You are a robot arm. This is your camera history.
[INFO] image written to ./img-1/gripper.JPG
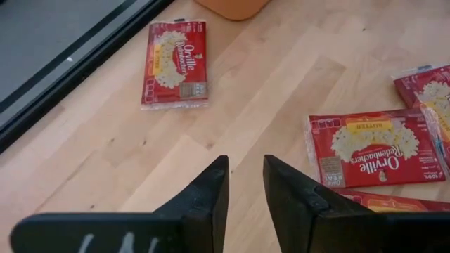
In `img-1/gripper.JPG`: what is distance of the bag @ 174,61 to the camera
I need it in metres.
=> It's about 0.375 metres away.
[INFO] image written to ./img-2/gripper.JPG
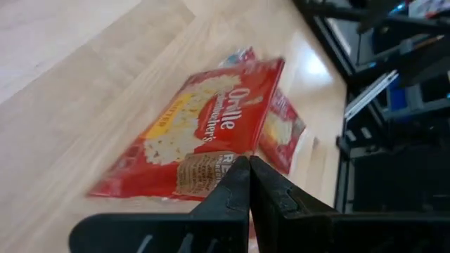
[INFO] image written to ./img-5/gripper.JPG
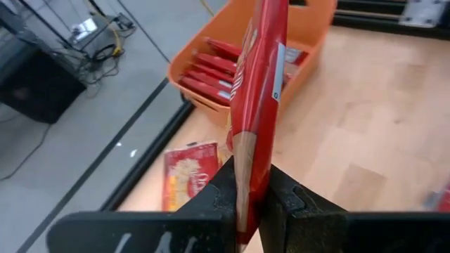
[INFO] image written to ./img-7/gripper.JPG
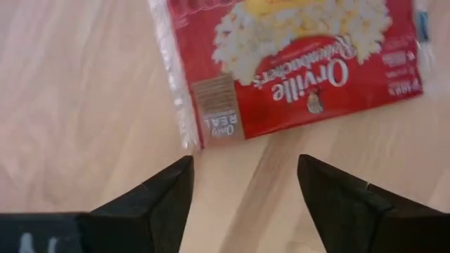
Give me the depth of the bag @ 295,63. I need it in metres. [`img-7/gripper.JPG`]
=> 0.149 metres.
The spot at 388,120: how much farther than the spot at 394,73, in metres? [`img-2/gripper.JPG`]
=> Just about 0.174 metres.
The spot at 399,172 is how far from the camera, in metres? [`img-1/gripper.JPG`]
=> I'd say 0.297 metres.
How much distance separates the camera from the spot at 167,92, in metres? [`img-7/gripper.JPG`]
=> Looks like 0.157 metres.
